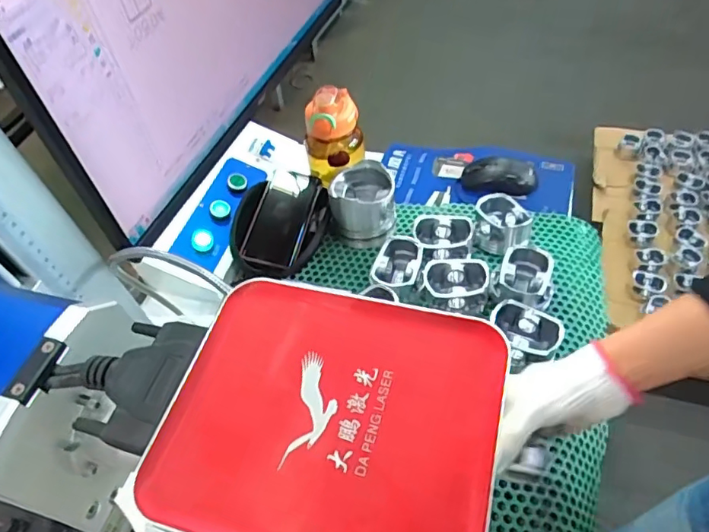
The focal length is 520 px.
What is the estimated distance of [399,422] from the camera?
0.597 feet

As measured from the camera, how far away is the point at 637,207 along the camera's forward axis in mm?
1433

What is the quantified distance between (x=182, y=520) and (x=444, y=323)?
11.4cm

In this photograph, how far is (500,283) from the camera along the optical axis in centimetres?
62.0

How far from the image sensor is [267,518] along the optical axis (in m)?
0.167

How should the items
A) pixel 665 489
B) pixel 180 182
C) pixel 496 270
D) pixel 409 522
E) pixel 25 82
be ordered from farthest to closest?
pixel 665 489, pixel 496 270, pixel 180 182, pixel 25 82, pixel 409 522

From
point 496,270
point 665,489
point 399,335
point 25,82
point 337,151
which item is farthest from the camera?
point 665,489

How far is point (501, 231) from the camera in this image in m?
0.657

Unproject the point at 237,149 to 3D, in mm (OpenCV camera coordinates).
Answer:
(-184, -184, 813)

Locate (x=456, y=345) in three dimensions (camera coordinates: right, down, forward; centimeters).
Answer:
(3.9, 3.0, 19.4)

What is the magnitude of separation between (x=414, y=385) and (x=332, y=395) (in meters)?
0.031

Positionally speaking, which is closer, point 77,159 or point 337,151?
point 77,159

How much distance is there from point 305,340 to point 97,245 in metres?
0.308

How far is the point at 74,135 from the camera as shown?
1.185 feet

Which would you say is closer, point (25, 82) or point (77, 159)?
point (25, 82)

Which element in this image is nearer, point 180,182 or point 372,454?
point 372,454

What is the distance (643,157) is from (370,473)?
1.678 metres

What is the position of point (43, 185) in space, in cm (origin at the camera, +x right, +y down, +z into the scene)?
(-23.2, -6.0, 38.5)

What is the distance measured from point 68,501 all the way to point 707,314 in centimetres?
42.8

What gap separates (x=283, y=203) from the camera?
0.771m

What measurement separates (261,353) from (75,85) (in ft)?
0.872

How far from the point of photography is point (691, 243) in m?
1.351

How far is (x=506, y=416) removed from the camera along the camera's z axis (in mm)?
401
